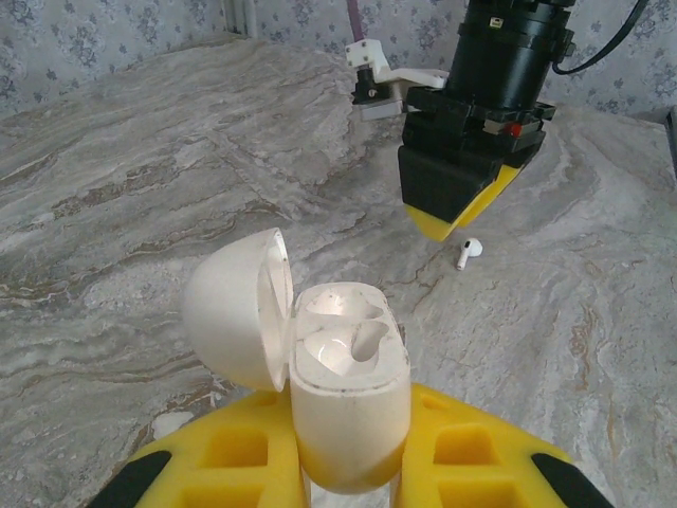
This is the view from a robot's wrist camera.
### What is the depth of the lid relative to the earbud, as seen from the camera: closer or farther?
closer

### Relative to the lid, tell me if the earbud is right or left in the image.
right

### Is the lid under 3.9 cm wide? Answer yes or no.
yes

